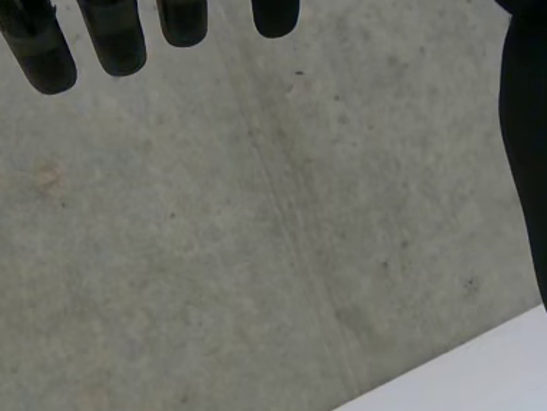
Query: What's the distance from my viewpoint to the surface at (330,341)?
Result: 73.3 cm
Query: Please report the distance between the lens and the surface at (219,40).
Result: 69.5 cm
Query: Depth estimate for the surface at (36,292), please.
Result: 64.7 cm
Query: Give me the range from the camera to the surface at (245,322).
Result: 70.6 cm
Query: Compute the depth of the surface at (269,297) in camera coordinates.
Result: 71.3 cm
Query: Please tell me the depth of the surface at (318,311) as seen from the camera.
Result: 72.9 cm
